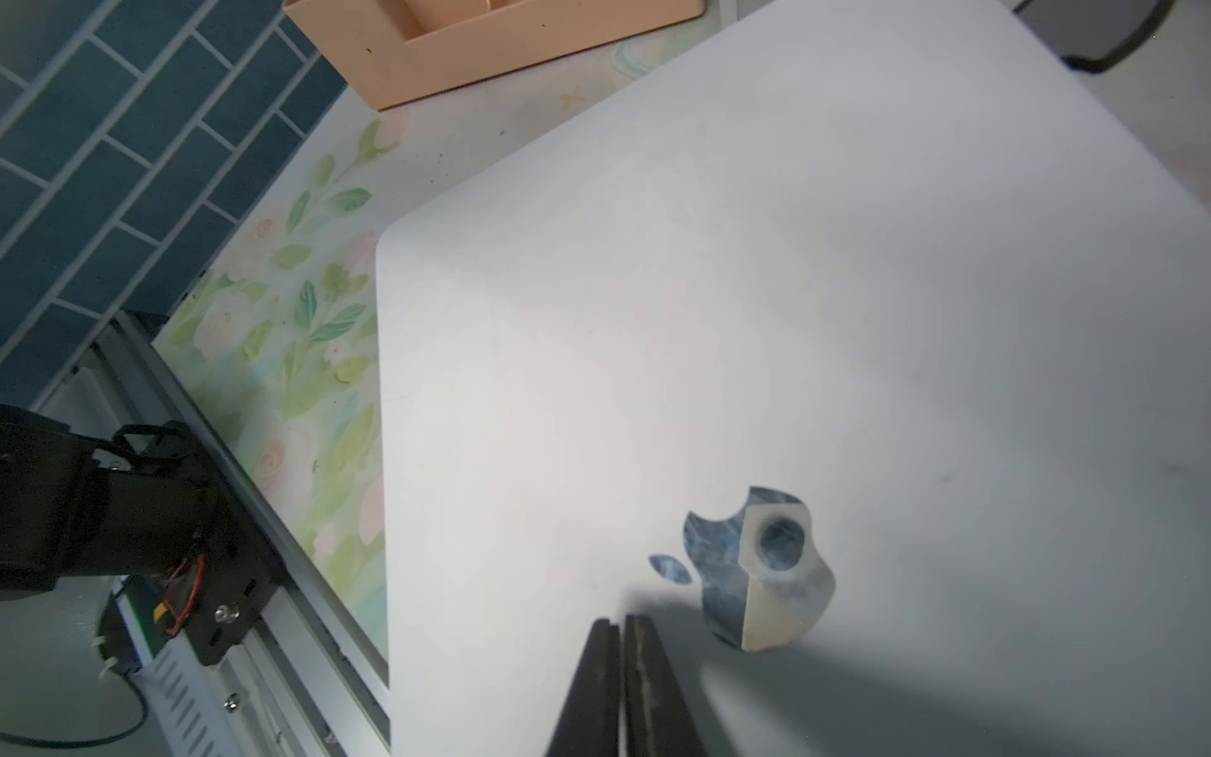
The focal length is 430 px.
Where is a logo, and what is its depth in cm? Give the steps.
Pixel: (754, 558)
Endpoints: (702, 592), (815, 548)
Apparent span = sqrt((815 - 702)**2 + (592 - 548)**2) = 121 px
Real span ~ 2.7 cm
Depth = focal length * real span / apparent span = 430 * 2.7 / 121 = 9.6 cm
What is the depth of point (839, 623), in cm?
8.9
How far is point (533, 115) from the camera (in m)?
0.36
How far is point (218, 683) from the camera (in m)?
0.28
